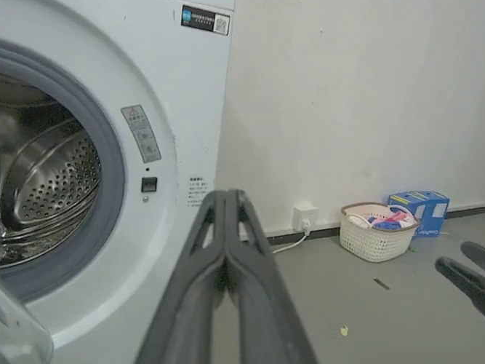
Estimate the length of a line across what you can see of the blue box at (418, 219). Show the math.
Physical size: about 20.0 cm
Endpoints: (418, 191), (418, 236)
Size in the image = 236 - 191 = 45 px
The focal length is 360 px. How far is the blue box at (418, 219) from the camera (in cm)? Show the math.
Distance from the camera = focal length * physical size / size in the image = 360 * 20.0 / 45 = 160.0 cm
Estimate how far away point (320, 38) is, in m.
1.151
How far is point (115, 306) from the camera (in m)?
0.509
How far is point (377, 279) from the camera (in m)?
1.224
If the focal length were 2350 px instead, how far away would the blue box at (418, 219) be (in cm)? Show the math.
Distance from the camera = focal length * physical size / size in the image = 2350 * 20.0 / 45 = 1044.4 cm
